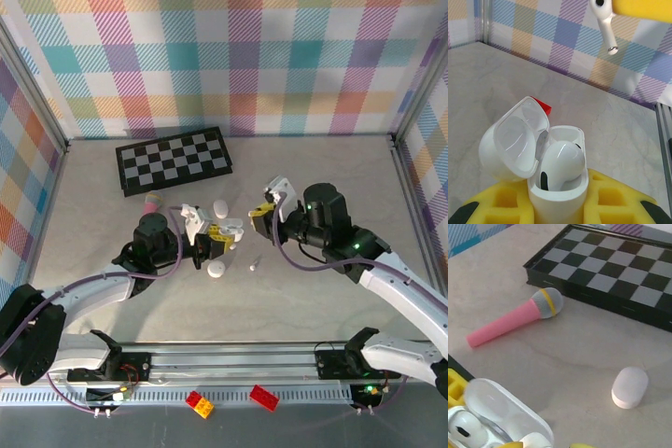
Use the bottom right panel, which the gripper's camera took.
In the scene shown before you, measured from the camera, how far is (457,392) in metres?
0.176

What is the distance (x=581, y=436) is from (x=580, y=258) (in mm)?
339

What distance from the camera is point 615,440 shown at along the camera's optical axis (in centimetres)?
36.5

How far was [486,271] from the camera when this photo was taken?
2.089ft

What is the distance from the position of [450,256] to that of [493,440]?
0.699m

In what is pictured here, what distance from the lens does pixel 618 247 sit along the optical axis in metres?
0.581

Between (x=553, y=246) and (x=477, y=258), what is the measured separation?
0.637 ft

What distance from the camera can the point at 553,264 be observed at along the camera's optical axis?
56.2cm

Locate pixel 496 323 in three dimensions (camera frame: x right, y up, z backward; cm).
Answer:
(-10.8, 2.2, -48.6)

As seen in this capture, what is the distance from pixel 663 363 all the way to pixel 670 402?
0.065 meters

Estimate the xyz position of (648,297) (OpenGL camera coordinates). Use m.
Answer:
(0.141, 0.062, -0.478)

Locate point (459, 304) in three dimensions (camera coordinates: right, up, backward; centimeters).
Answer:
(-20.1, 6.4, -57.0)

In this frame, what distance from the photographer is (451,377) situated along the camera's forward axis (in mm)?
178

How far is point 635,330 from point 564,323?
0.392ft

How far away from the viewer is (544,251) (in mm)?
595

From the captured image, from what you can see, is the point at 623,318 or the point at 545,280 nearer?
the point at 623,318

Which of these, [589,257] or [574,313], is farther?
[589,257]

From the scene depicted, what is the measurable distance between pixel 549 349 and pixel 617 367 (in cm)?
11.2

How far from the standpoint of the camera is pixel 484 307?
1.826 ft

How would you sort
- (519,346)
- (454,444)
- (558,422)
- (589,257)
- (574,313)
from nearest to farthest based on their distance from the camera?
1. (454,444)
2. (558,422)
3. (519,346)
4. (574,313)
5. (589,257)

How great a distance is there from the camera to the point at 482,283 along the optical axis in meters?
0.608

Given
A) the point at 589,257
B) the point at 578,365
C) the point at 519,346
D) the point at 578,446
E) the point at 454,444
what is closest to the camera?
the point at 578,446
